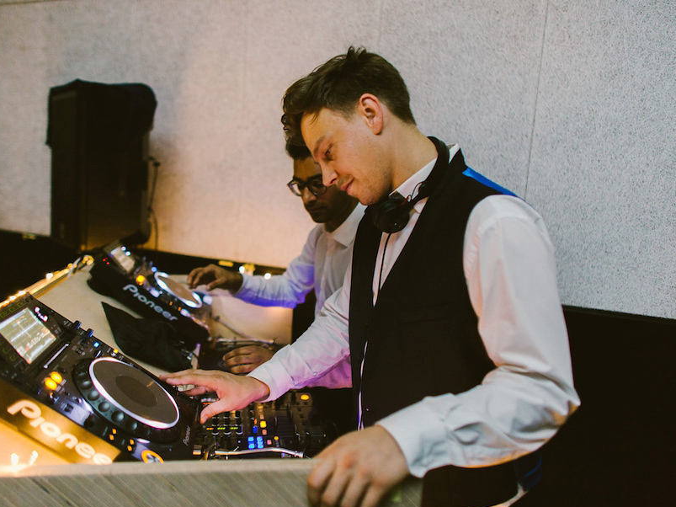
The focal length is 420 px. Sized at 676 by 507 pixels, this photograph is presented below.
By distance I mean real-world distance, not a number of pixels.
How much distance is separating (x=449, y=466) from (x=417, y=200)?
1.97ft

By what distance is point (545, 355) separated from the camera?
28.9 inches

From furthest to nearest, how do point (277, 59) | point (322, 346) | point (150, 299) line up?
point (277, 59), point (150, 299), point (322, 346)

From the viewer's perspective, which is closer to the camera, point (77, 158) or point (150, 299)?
point (150, 299)

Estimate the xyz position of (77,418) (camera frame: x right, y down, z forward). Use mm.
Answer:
(-433, 273, 678)

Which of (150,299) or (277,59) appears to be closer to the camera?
(150,299)

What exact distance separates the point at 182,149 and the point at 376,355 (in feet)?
6.44

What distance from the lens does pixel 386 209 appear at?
1.05 meters

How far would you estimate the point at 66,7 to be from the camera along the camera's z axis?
8.29 ft

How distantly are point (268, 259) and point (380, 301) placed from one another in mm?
1492

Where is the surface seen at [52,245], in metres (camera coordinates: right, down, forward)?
(-1.87, -0.05, 2.66)

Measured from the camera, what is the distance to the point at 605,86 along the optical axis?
5.93 ft

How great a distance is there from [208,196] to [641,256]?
2.14 m

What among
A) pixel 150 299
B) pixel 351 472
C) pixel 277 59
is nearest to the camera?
pixel 351 472

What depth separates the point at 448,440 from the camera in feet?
2.14

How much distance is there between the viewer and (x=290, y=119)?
1.25 meters

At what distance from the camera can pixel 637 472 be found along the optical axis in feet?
6.00

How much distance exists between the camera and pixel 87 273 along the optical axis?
5.00ft

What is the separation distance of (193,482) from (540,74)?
6.60 ft

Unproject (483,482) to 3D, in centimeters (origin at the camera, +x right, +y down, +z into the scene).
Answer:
(32, 50, 95)

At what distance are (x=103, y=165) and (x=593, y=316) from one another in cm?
231

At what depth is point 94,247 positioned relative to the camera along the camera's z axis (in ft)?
6.43

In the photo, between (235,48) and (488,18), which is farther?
(235,48)
